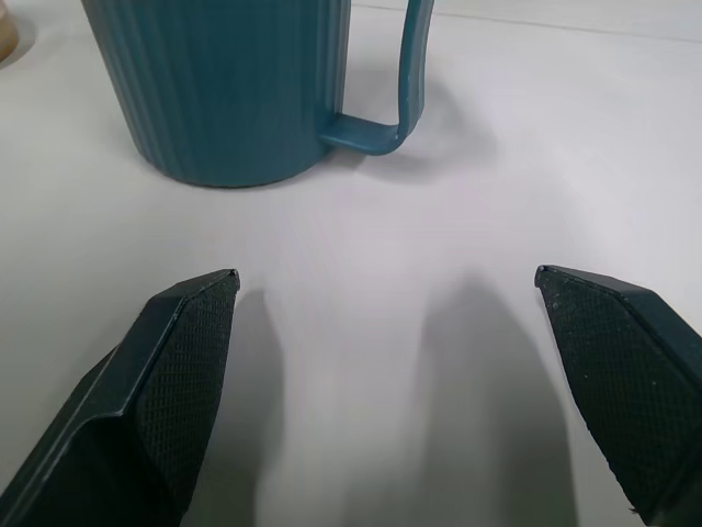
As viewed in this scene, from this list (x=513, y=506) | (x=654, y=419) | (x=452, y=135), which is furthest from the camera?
(x=452, y=135)

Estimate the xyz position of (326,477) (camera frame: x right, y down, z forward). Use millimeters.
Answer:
(-4, 43, 86)

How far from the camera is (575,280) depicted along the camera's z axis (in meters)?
0.086

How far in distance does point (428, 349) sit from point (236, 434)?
0.047 meters

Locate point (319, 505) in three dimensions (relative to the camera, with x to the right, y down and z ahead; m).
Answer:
(-0.005, 0.047, 0.083)

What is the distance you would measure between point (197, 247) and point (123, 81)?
50 mm

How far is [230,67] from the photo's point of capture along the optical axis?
0.357 feet

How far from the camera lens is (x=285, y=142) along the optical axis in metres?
0.131

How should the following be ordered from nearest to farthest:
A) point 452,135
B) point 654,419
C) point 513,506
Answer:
1. point 654,419
2. point 513,506
3. point 452,135

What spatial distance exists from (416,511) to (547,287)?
0.174 ft

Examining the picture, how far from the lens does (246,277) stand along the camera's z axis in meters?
0.117

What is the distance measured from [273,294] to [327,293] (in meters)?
0.014

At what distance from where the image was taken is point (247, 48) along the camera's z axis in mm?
106

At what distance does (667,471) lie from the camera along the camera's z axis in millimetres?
61

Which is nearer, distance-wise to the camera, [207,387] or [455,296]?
[207,387]

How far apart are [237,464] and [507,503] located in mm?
54

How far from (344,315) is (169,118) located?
7.4cm

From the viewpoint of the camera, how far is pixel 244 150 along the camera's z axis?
0.128 meters

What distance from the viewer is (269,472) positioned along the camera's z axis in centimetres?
8.6

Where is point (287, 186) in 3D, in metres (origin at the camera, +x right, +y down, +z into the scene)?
(-0.019, -0.026, 0.144)

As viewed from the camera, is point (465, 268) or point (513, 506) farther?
point (465, 268)

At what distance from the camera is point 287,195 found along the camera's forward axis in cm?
14.1

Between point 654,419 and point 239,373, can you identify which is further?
point 239,373
